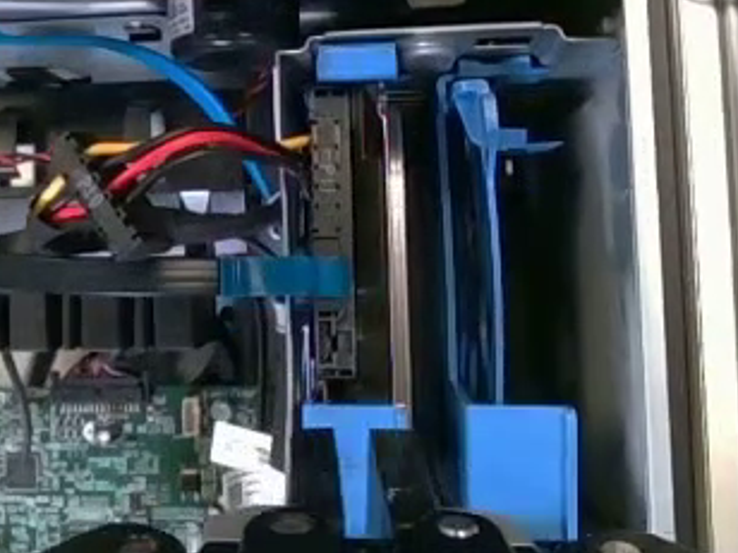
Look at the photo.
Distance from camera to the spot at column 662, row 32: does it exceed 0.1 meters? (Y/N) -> Y
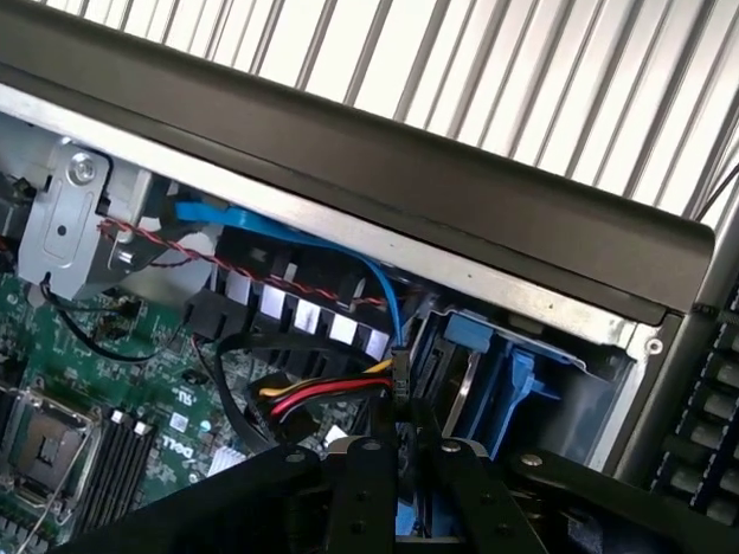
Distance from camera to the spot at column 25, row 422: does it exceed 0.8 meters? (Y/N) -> N
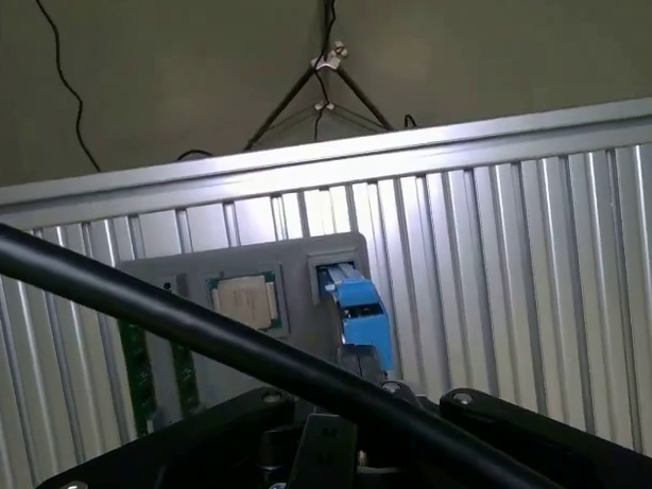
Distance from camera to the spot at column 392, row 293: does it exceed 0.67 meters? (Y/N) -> N
